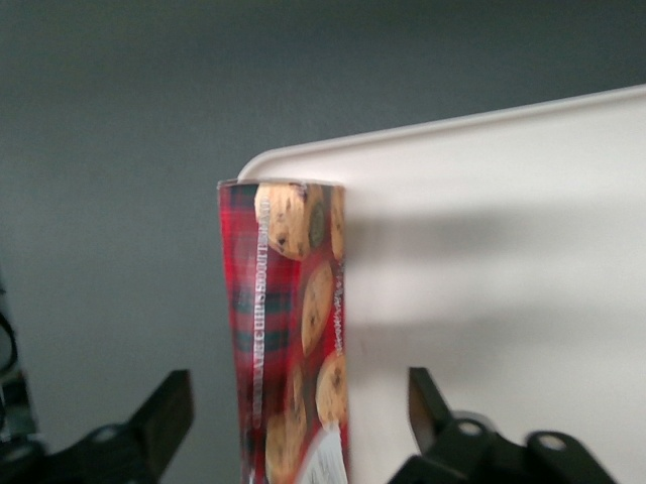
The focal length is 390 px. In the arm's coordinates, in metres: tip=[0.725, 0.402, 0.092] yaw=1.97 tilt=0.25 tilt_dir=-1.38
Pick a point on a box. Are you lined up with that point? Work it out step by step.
Box: pixel (288, 333)
Where the gripper would land: (298, 370)
Error right in the image ≈ -0.002 m
Error up in the image ≈ 0.017 m
Image right, in the arm's axes = (cos(yaw), sin(yaw)) = (cos(1.97), sin(1.97)) = (-0.389, 0.921)
Image up, in the arm's axes = (-sin(yaw), cos(yaw)) = (-0.921, -0.389)
Move = error right * image right + error up * image up = -0.002 * (-0.389, 0.921) + 0.017 * (-0.921, -0.389) = (-0.015, -0.008) m
Goal = tip + move = (0.725, 0.402) + (-0.015, -0.008) = (0.710, 0.394) m
Distance to move = sqrt((-0.015)^2 + (-0.008)^2) = 0.017 m
Lined up (within 0.02 m)? 0.017 < 0.02, so yes
